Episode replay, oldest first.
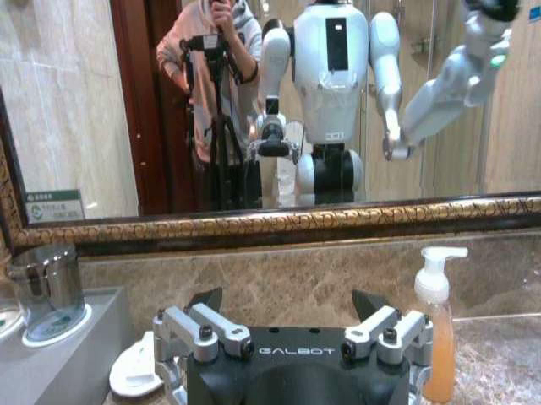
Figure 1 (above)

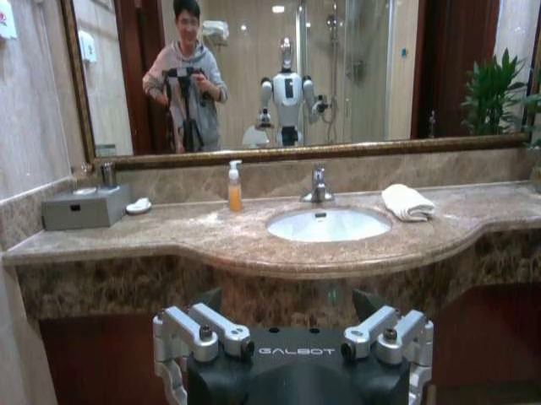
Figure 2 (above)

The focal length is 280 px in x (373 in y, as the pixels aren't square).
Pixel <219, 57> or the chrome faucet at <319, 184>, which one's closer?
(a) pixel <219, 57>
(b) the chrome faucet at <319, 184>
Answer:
b
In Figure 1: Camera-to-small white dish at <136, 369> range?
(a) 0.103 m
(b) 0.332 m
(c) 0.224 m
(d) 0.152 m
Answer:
b
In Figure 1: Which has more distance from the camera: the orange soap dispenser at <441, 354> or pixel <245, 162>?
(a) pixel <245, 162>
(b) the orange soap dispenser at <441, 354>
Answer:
a
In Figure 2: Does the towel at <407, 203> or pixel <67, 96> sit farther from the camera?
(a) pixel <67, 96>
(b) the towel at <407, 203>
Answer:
a
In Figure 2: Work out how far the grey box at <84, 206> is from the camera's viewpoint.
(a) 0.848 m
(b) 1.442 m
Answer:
a
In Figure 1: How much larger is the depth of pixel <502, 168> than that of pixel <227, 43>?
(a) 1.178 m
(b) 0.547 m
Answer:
b
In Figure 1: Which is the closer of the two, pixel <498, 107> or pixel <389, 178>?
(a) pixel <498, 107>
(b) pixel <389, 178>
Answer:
a
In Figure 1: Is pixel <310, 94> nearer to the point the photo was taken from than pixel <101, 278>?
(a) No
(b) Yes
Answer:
a
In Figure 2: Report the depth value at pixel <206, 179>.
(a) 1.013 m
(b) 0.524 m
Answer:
a
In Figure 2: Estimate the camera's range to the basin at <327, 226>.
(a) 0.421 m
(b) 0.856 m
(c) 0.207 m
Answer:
b
